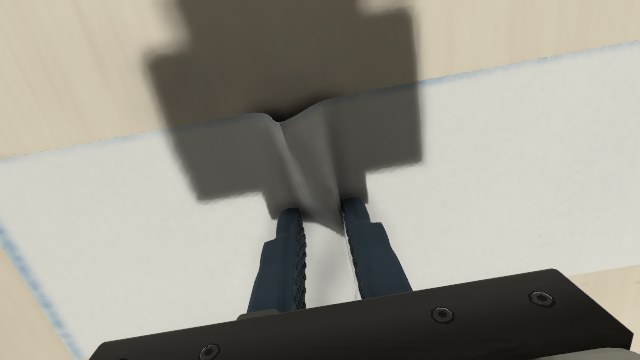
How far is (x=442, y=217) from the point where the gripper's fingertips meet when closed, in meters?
0.064

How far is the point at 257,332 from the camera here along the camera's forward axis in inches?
2.75

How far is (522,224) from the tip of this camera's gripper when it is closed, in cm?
10.9

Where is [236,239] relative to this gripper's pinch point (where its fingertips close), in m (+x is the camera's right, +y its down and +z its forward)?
(-0.046, 0.011, 0.003)

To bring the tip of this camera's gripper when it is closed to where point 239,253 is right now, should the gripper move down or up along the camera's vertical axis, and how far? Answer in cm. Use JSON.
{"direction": "down", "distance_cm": 1.9}

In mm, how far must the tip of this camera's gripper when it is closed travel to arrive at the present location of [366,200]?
25

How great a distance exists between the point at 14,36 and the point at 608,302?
1.112ft

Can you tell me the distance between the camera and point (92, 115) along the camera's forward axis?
0.140m

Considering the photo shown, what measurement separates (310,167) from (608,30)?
0.143 meters

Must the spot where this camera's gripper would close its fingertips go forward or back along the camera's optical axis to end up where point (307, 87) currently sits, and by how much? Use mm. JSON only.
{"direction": "back", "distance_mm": 23}

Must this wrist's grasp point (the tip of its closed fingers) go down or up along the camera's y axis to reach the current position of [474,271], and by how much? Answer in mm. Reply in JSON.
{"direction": "down", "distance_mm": 32}

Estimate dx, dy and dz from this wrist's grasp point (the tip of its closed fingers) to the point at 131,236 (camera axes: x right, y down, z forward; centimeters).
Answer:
(-10.1, 0.9, 0.0)

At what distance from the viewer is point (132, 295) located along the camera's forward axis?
17.6 cm

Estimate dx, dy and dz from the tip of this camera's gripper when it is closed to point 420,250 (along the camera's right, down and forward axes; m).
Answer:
(0.054, 0.018, 0.010)

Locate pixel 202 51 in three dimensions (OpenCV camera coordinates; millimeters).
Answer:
(-50, -55, 133)

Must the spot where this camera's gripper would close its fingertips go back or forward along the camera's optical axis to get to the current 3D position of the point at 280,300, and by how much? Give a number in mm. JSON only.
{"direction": "back", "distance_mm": 67}

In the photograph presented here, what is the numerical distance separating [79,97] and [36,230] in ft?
0.251

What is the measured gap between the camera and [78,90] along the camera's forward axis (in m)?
0.136

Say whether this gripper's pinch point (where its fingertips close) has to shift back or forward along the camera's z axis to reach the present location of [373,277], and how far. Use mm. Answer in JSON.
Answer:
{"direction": "back", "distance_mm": 64}

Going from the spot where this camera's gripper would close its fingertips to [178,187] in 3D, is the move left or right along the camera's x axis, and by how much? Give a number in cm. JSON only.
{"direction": "left", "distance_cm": 7.2}
